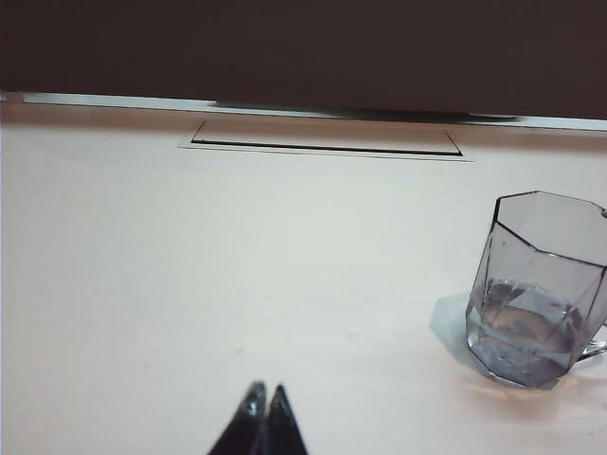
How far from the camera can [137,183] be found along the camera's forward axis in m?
0.489

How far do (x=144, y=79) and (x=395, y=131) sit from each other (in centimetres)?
39.8

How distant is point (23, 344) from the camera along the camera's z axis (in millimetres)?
287

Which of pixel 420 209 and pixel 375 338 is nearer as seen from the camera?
pixel 375 338

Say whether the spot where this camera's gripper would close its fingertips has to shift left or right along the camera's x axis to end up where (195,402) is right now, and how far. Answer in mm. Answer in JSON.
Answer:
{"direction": "left", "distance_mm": 59}

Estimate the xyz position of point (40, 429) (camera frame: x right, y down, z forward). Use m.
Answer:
(-0.149, 0.111, 0.236)

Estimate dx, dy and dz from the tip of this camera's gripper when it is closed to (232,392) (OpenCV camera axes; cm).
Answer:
(-3.9, 6.2, 16.7)

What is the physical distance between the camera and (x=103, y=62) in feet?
2.163

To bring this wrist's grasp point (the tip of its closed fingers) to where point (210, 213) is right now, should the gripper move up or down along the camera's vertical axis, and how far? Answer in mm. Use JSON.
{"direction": "up", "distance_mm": 53}

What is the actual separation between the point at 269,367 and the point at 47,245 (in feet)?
0.793

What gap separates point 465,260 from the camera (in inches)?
15.32

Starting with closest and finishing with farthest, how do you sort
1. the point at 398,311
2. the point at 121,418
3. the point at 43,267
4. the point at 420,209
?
the point at 121,418
the point at 398,311
the point at 43,267
the point at 420,209

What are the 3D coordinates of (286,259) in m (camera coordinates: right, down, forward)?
(-0.022, 0.027, 0.380)

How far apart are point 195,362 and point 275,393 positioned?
5.7 centimetres

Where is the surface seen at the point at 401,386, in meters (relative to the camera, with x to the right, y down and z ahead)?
(0.056, 0.099, 0.271)

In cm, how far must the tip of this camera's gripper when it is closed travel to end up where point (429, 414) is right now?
19.2

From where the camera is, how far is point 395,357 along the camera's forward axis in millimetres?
290

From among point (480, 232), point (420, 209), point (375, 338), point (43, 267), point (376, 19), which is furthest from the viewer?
point (376, 19)

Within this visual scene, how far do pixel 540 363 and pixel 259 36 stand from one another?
56.1 cm

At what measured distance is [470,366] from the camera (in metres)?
0.287

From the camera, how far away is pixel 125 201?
454 millimetres

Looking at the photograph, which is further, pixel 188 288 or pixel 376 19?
pixel 376 19

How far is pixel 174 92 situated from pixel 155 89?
1.15 inches

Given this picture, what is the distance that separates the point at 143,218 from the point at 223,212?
0.077 metres

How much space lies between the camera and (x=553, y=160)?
0.598 meters

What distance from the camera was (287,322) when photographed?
1.027 feet

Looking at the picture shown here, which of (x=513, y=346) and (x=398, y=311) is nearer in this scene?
(x=513, y=346)
